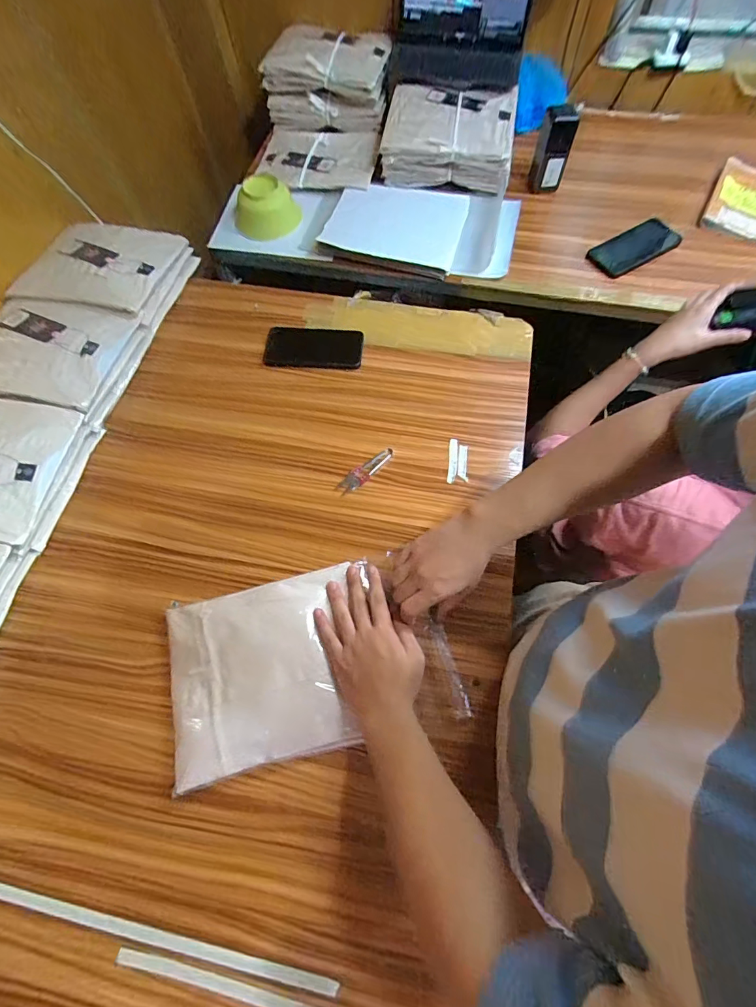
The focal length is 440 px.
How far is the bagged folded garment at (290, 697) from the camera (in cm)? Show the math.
Edge pixels: (172, 710), (446, 635)
True size across the view ≈ 35.2 cm
Size in pixels = √((446 - 172)² + (710 - 635)²) = 284 px
Depth = focal length × true size / size in pixels = 440 × 35.2 / 284 = 54.5 cm
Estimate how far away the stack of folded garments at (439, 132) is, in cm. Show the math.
Edge pixels: (380, 141), (513, 141)
True size across the view ≈ 27.8 cm
Size in pixels = 513 - 380 = 133 px
Depth = focal length × true size / size in pixels = 440 × 27.8 / 133 = 92.0 cm
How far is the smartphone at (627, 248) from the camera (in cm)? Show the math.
Edge pixels: (595, 267), (672, 228)
True size across the view ≈ 16.5 cm
Size in pixels = √((672 - 595)² + (267 - 228)²) = 86 px
Depth = focal length × true size / size in pixels = 440 × 16.5 / 86 = 84.4 cm
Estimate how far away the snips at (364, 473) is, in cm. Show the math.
Edge pixels: (336, 489), (393, 452)
True size across the view ≈ 10.3 cm
Size in pixels = √((393 - 336)² + (489 - 452)²) = 68 px
Depth = focal length × true size / size in pixels = 440 × 10.3 / 68 = 66.6 cm
